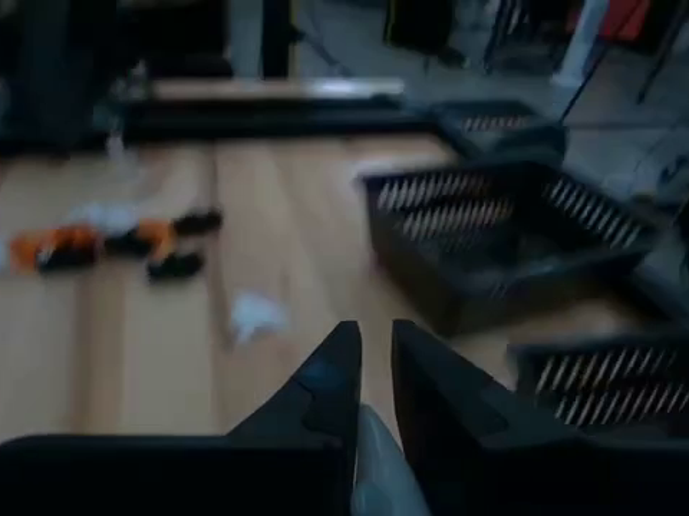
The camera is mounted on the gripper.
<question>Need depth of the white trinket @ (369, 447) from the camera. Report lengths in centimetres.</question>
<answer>~8.5 cm</answer>
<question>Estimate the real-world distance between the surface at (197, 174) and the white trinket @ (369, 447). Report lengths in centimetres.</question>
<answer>~32.8 cm</answer>
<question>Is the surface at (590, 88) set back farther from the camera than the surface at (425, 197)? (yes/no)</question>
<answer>yes</answer>
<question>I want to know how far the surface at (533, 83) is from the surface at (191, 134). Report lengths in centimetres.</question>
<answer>~378.3 cm</answer>
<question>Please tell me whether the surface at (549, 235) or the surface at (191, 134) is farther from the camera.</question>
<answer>the surface at (191, 134)</answer>
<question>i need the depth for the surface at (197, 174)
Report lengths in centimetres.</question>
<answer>~37.1 cm</answer>
